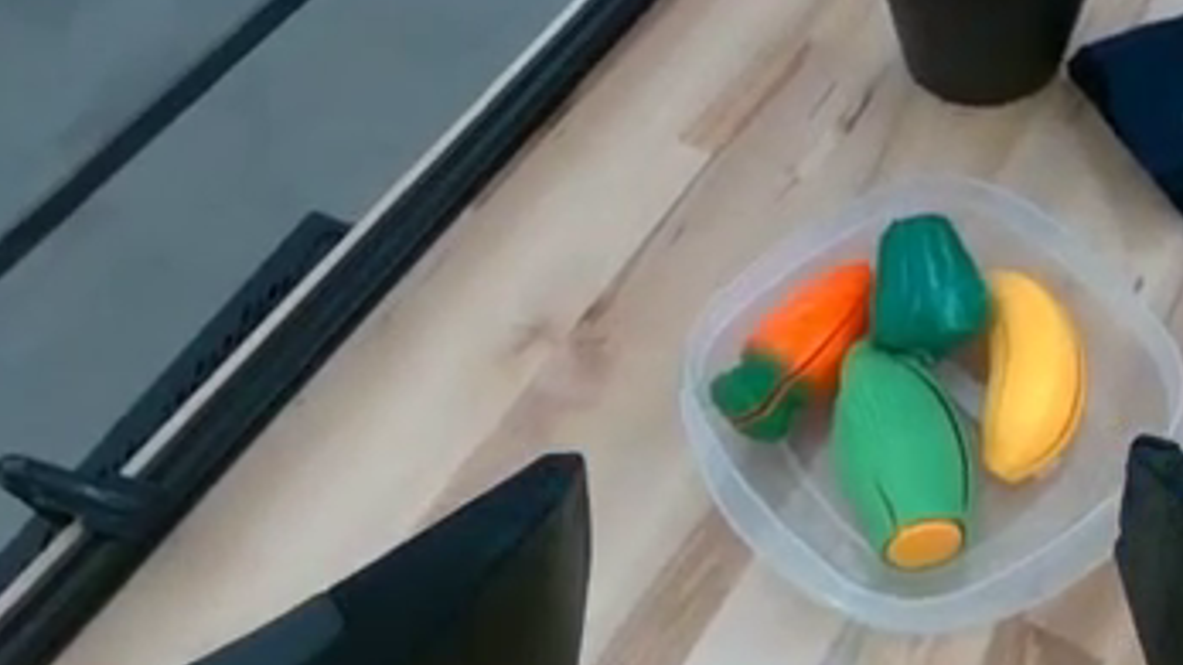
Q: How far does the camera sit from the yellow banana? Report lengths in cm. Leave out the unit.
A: 42.2
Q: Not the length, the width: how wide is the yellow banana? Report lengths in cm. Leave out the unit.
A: 3.5
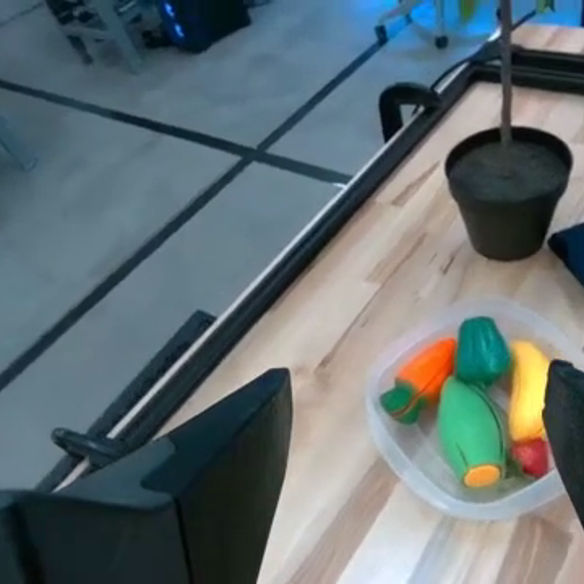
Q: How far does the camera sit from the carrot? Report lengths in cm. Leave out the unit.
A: 44.3
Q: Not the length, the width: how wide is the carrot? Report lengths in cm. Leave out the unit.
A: 3.7
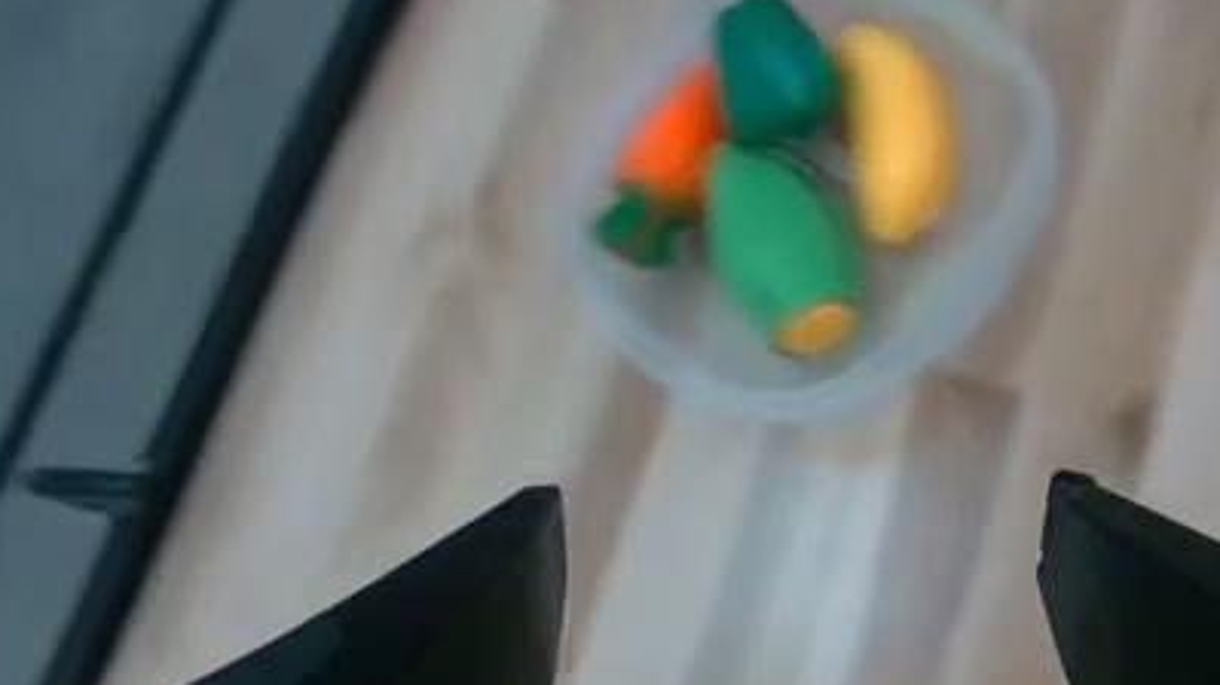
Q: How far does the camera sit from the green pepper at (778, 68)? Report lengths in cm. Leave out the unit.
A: 36.6
